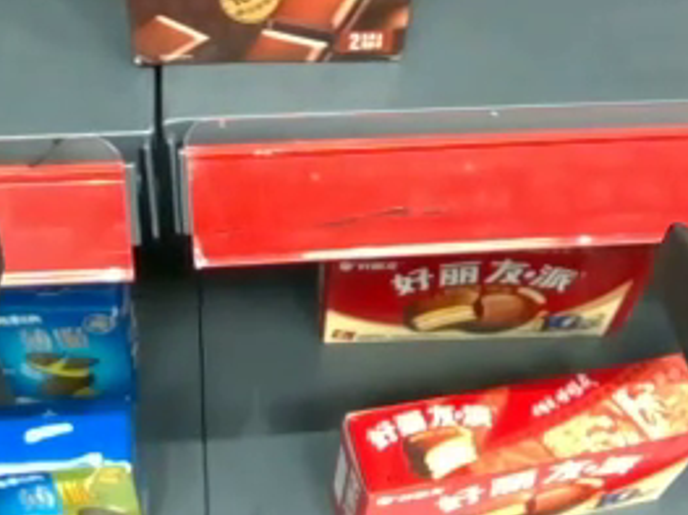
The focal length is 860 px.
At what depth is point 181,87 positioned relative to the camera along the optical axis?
0.294 m

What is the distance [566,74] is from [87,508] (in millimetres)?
407

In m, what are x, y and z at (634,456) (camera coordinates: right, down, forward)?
(0.196, 0.136, 0.596)

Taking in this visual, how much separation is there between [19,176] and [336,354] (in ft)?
1.542

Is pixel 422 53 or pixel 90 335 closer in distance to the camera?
pixel 422 53

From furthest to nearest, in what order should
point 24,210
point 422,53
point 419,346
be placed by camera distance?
point 419,346 > point 422,53 > point 24,210

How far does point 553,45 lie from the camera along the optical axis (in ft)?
1.082

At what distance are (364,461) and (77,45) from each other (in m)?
0.349

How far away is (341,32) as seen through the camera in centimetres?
30.3

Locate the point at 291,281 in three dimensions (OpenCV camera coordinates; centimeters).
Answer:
(-4.8, 2.1, 75.4)

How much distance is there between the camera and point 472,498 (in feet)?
1.893

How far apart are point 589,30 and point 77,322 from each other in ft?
1.236

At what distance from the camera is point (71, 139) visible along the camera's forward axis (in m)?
0.274

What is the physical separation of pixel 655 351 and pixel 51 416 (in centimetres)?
49.7

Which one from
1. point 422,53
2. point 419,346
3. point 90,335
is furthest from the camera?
point 419,346

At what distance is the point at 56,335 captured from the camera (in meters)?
0.568

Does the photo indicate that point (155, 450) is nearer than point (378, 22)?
No

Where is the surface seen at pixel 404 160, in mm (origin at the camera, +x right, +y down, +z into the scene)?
(20, -33, 300)

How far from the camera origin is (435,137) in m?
0.304

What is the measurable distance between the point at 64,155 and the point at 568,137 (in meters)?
0.176

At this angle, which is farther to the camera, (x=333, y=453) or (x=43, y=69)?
(x=333, y=453)

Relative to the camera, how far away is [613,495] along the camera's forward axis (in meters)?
0.640

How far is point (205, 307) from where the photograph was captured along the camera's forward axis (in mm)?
733
